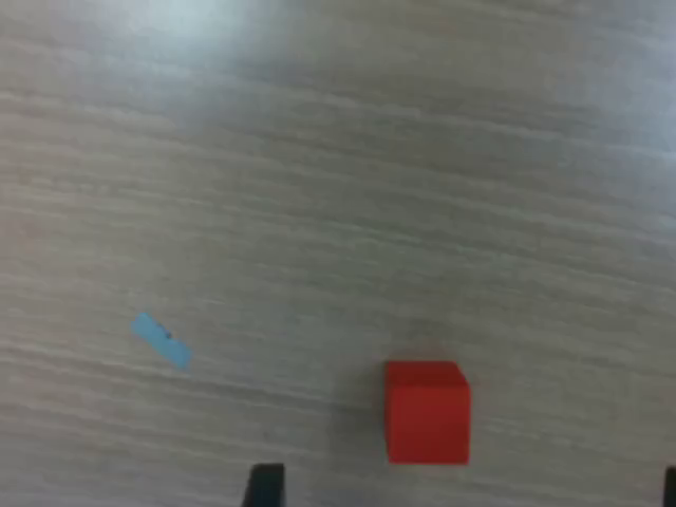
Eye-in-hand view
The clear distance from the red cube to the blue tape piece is 67 millimetres.
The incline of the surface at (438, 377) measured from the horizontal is 90°.
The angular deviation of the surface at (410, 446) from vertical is 90°.
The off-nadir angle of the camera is 9°.
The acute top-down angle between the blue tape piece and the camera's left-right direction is 41°.
